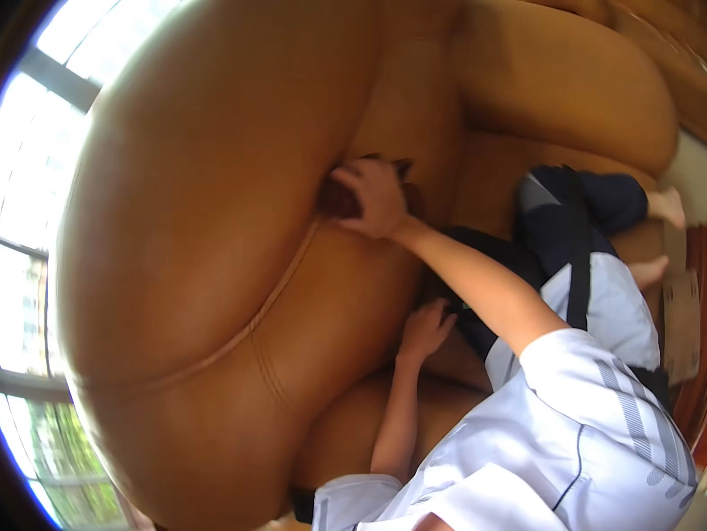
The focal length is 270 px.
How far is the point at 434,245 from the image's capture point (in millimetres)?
303

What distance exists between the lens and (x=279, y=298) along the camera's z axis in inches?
13.11

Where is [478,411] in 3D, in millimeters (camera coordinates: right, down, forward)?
(126, 153, 233)

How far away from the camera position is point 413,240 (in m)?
0.332

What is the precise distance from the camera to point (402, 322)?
436mm

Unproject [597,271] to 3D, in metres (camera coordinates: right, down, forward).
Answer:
(0.323, 0.006, 0.255)

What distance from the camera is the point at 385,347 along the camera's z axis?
42.0 cm

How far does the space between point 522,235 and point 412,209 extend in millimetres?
199

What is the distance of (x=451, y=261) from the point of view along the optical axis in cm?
27.9

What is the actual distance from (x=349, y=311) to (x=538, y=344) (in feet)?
0.855

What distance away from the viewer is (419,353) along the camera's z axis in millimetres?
377

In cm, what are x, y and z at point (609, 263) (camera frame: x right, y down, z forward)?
(34.8, -0.4, 25.1)

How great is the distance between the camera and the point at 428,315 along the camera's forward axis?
0.413m

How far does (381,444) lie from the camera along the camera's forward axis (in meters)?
0.314
